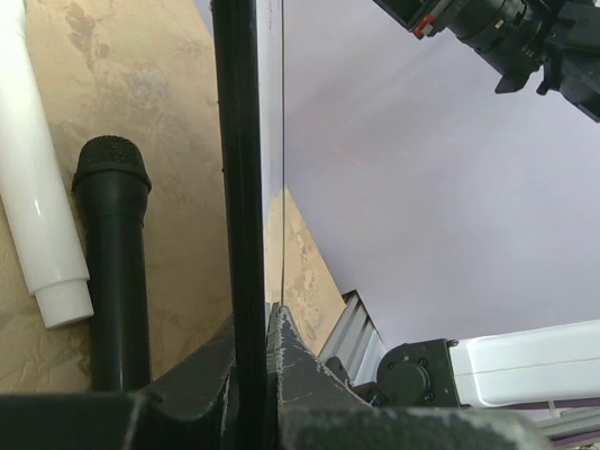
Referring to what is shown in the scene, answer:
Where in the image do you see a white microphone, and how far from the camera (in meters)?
(16, 140), 0.235 meters

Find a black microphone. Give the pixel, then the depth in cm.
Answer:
(117, 263), 25.8 cm

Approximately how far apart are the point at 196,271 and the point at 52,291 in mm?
156

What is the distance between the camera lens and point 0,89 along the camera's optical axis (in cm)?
23.7

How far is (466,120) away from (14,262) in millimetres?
561

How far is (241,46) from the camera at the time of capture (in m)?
0.066

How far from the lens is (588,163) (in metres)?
0.573

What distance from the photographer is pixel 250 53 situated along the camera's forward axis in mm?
66

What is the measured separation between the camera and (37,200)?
232mm

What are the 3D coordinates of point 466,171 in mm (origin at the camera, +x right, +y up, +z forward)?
(233, 74, 621)

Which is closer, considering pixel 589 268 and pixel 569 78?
pixel 569 78

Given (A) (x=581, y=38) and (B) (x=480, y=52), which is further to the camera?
(B) (x=480, y=52)

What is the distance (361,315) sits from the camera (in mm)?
681

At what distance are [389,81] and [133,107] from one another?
37.3cm

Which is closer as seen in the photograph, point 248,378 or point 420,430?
point 420,430

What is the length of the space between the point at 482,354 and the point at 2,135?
0.371 meters

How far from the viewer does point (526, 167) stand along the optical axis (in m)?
0.597

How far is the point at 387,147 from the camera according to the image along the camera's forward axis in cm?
64.7

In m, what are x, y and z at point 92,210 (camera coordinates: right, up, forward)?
(-0.129, 0.009, 0.268)
